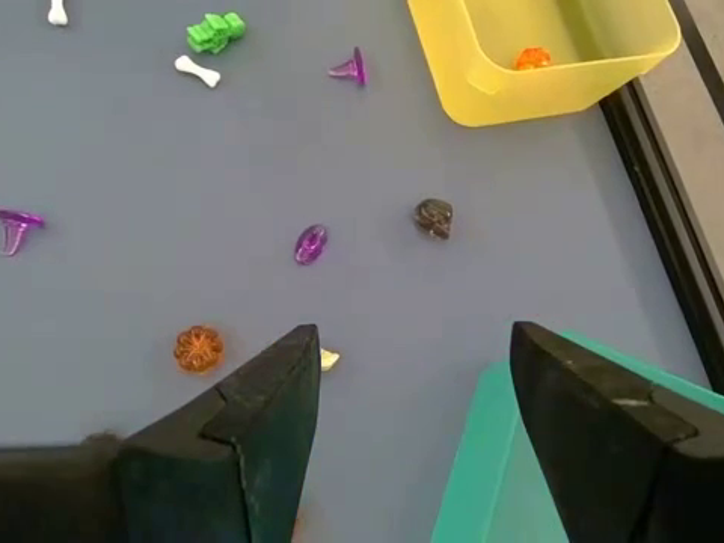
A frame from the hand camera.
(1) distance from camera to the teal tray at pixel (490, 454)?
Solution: Maybe 21.4 cm.
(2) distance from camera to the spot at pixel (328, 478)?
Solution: Maybe 24.2 cm.
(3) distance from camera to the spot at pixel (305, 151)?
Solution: Maybe 28.4 cm.
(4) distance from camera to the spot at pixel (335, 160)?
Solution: Maybe 28.7 cm.
